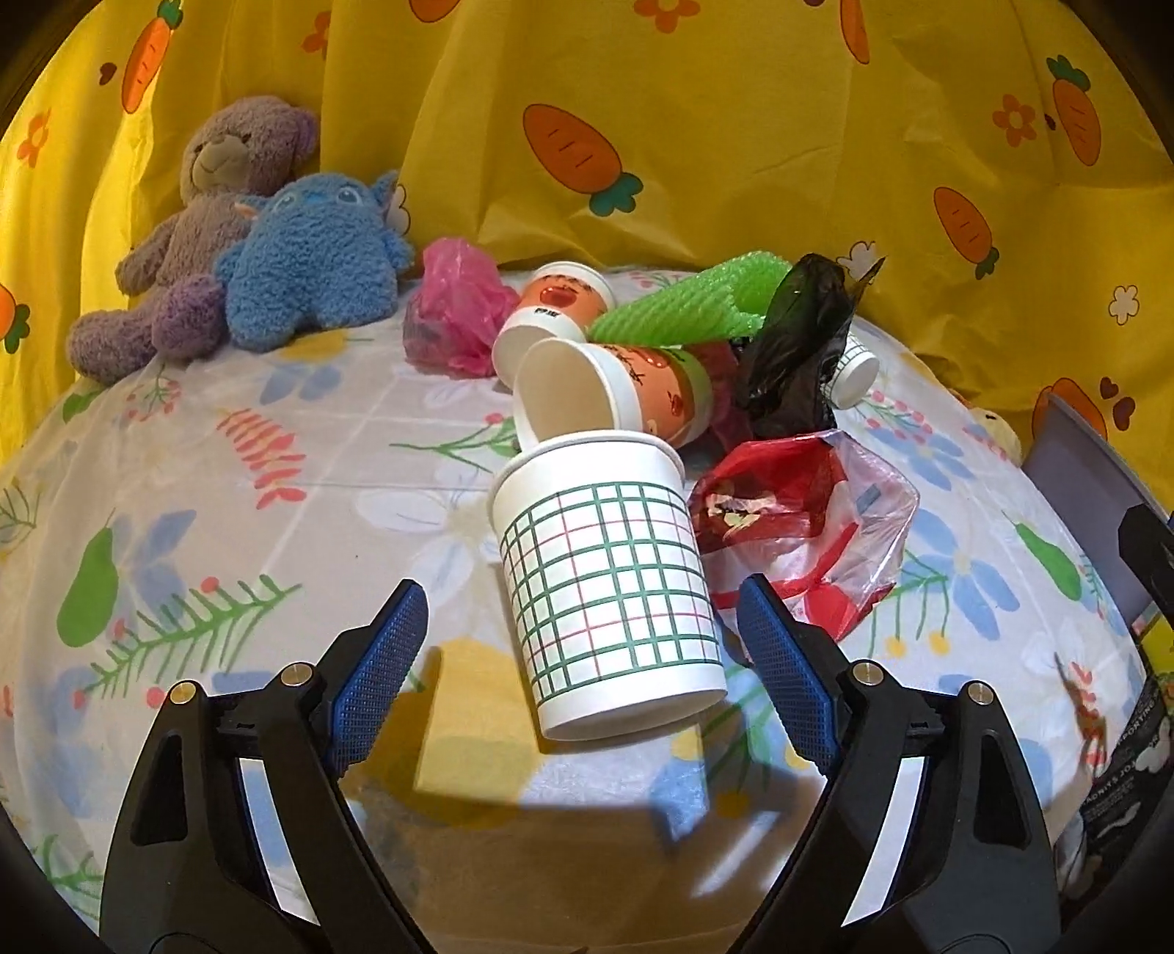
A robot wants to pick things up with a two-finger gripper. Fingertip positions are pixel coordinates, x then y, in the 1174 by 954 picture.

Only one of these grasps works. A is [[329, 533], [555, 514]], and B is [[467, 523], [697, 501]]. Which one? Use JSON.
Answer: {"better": "B", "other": "finger_hits_object"}

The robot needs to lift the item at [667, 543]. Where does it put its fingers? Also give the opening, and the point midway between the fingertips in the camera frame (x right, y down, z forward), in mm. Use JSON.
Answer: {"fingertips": [[470, 607], [723, 587]], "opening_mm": 77, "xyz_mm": [7, 38, 125]}

